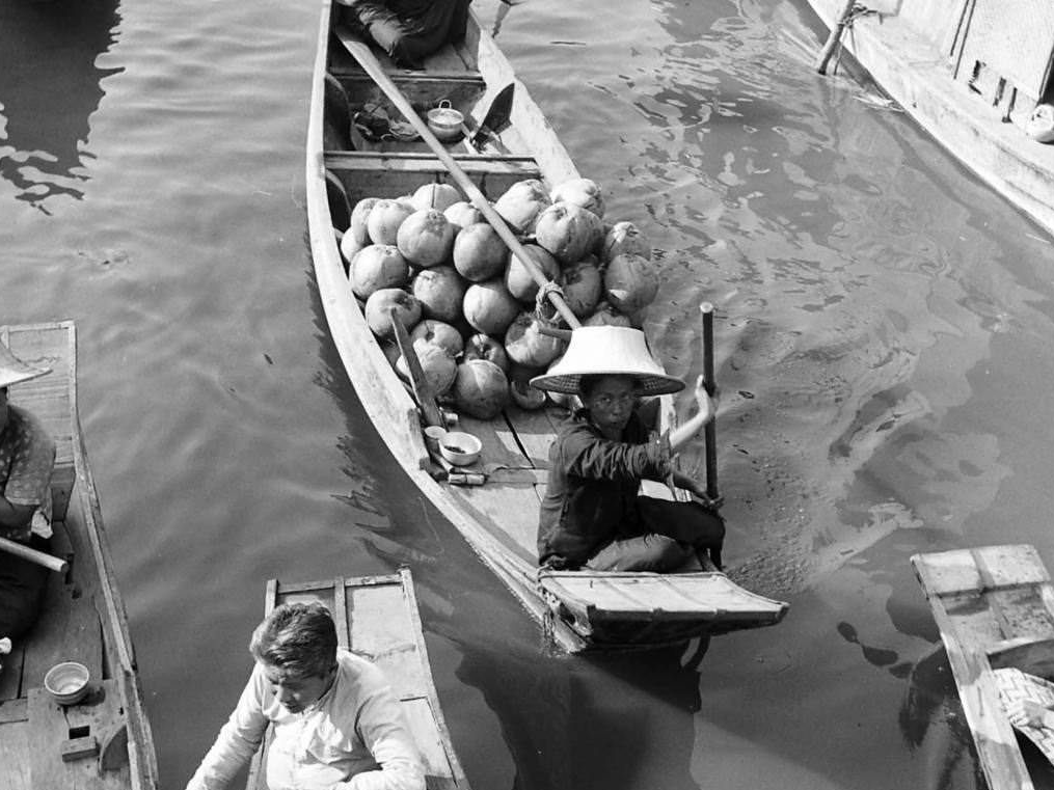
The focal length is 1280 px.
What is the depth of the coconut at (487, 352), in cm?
675.0
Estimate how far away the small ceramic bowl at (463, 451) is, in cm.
619.9
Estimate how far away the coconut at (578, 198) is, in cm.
712.1
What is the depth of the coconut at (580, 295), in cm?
680.9
